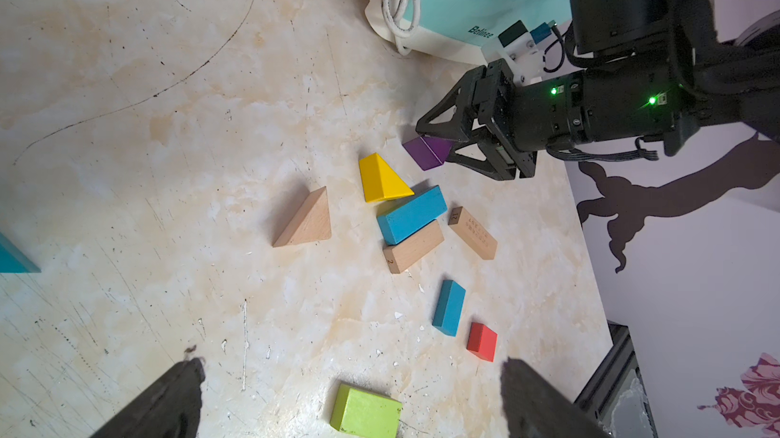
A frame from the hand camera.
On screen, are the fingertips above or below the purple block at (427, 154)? Below.
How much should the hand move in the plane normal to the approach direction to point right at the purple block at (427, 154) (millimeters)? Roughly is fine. Right 90 mm; down 28 mm.
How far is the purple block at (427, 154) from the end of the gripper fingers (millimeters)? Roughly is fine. 286 mm.
